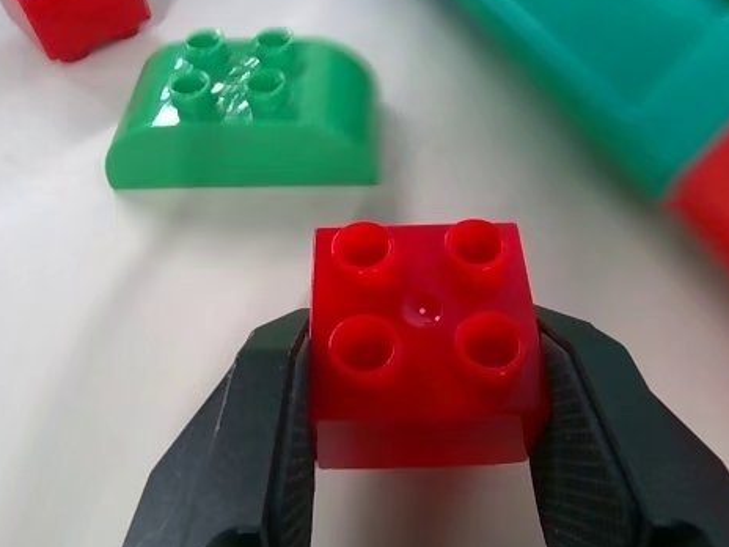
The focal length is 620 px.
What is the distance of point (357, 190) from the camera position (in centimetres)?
15.3

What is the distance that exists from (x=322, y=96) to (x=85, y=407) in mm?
84

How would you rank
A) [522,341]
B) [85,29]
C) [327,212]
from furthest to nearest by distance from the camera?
1. [85,29]
2. [327,212]
3. [522,341]

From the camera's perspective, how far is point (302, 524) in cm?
7.2

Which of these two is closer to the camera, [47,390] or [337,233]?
[337,233]

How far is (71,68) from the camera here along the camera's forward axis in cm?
19.3

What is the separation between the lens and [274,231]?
0.15 m

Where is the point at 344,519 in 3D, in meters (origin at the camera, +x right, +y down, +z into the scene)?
(-0.003, 0.041, 0.103)

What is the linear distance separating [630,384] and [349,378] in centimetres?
3.3

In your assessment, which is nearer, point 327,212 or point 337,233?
point 337,233

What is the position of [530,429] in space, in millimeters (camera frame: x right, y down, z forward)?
(22, 20, 81)

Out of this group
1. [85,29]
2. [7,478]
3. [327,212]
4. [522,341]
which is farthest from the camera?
[85,29]

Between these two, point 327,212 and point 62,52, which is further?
point 62,52

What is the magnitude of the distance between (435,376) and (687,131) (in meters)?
0.06

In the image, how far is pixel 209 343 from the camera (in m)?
0.13

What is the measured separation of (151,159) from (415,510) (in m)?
0.10

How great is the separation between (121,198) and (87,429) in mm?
61

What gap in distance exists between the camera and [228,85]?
0.486 ft

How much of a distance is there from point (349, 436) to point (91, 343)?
7.6cm

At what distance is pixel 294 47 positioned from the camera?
5.93 inches

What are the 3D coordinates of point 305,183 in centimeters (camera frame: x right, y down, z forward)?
(-1.4, -2.2, 15.4)

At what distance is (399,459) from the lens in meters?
0.09

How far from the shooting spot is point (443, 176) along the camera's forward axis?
152mm
